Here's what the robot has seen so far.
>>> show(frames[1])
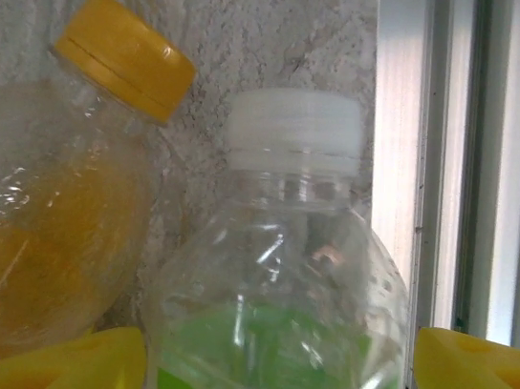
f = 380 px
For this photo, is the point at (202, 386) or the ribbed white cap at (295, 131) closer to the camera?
Going with the point at (202, 386).
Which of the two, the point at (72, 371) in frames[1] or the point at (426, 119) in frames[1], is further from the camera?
The point at (426, 119) in frames[1] lies farther out.
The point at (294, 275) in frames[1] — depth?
Depth: 109 mm.
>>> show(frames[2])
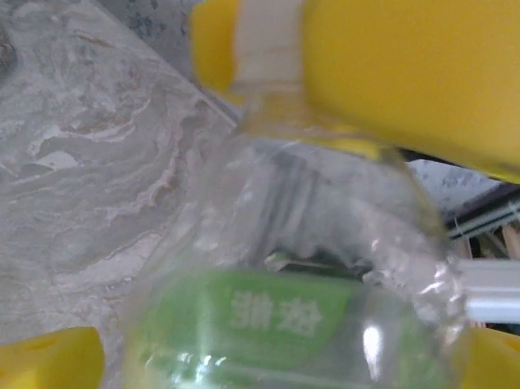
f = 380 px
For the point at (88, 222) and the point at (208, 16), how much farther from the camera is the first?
About 274 mm.
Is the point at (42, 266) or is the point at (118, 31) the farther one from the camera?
The point at (118, 31), by depth.
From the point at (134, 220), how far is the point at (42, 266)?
Around 94 mm, point to point.
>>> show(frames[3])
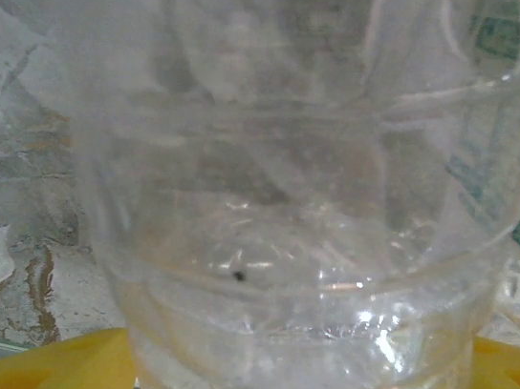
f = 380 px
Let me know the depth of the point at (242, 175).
It's roughly 91 mm from the lens.
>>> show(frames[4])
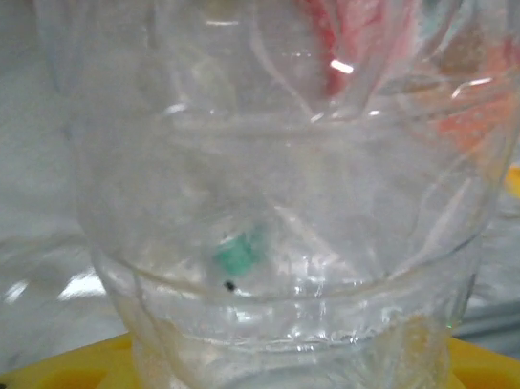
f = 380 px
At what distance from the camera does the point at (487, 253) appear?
313 mm.
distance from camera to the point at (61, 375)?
About 71 mm from the camera.
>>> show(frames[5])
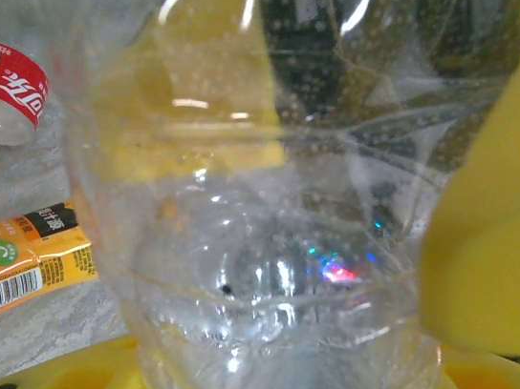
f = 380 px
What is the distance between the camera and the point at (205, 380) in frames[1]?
Roughly 83 mm from the viewpoint.
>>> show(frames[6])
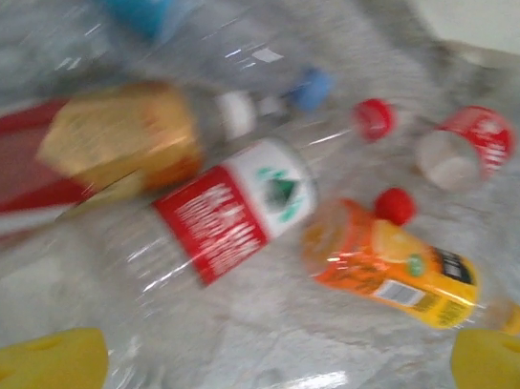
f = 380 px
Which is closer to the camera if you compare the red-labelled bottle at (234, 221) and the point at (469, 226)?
It's the red-labelled bottle at (234, 221).
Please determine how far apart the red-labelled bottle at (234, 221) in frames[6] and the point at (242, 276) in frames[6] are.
Around 77 mm, point to point.
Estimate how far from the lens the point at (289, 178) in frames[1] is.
The point at (289, 178) in frames[1] sits about 122 mm away.
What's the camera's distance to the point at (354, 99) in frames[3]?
83 mm.
